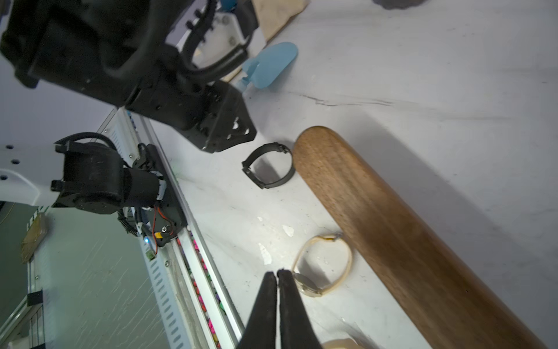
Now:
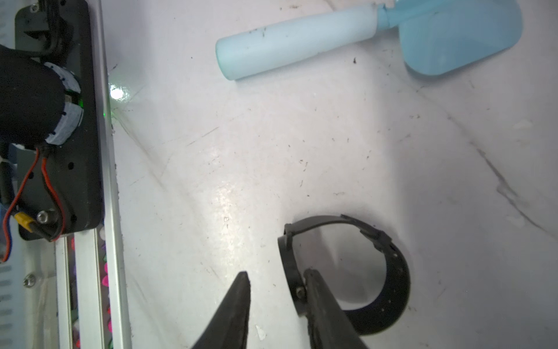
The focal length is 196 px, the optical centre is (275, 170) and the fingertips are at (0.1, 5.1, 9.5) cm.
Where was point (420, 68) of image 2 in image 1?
[263, 85]
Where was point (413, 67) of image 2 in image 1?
[260, 87]
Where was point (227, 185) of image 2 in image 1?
[225, 173]
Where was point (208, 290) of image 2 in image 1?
[239, 218]
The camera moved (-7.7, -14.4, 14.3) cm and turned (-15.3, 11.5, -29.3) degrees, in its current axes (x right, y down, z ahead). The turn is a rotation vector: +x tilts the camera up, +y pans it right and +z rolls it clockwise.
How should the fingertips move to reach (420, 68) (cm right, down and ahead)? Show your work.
Match in image 1: (263, 85)
Lens distortion: small
Corrected for the turn = (263, 85) rotated by (15.3, -11.5, 29.3) degrees = (285, 9)
Parallax in x = 285 − 420 = -135 px
Pixels from centre = 285 − 275 = 10 px
Depth = (focal length × move right − pixels from centre × move ahead) ÷ parallax = (196 × (-7.7) − 10 × 14.3) ÷ (-135) = (-1509.2 − 143) ÷ (-135) = -1652.2 ÷ (-135) = 12.2 cm
Right of the camera ≈ 9.0 cm
Down from the camera ≈ -5.9 cm
From the fingertips = (right, down, depth) − fingertips = (9.0, -5.9, 12.2) − (0.1, 5.1, 9.5) = (8.9, -11.0, 2.7) cm
Between the fingers? no
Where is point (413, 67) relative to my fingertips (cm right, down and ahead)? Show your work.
Match in image 1: (260, 87)
Lens distortion: small
Corrected for the turn = (260, 87) rotated by (15.3, -11.5, 29.3) degrees = (281, 9)
Parallax in x = 281 − 413 = -132 px
Pixels from centre = 281 − 275 = 6 px
Depth = (focal length × move right − pixels from centre × move ahead) ÷ parallax = (196 × (-7.7) − 6 × 14.3) ÷ (-132) = (-1509.2 − 85.8) ÷ (-132) = -1595 ÷ (-132) = 12.1 cm
Right of the camera ≈ 8.5 cm
Down from the camera ≈ -6.0 cm
From the fingertips = (right, down, depth) − fingertips = (8.5, -6.0, 12.1) − (0.1, 5.1, 9.5) = (8.4, -11.1, 2.6) cm
Between the fingers? no
